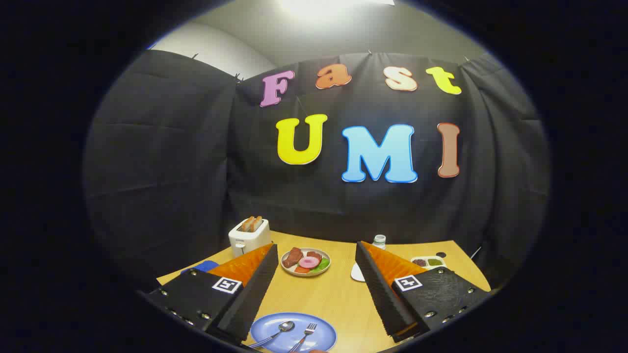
The distance between the camera and the surface at x=395, y=198 comes out to 69 cm.
The straight-line distance between the wooden table at x=338, y=294 and the surface at x=395, y=198 is 53 cm.
Along the camera's viewing axis, the small divided tray at x=428, y=262 is 47 cm out.
The camera sees the white toaster at x=249, y=236 at a depth of 53 cm.
Of the wooden table at x=338, y=294 and the surface at x=444, y=119, the more remote from the camera is the surface at x=444, y=119.
Given the surface at x=206, y=109 and the surface at x=354, y=276, the farther one from the lens is the surface at x=206, y=109.
Along the camera's viewing axis, the surface at x=317, y=234 is 85 cm out.
The segment joining the small divided tray at x=428, y=262 and the white toaster at x=249, y=236 has a length of 73 cm.
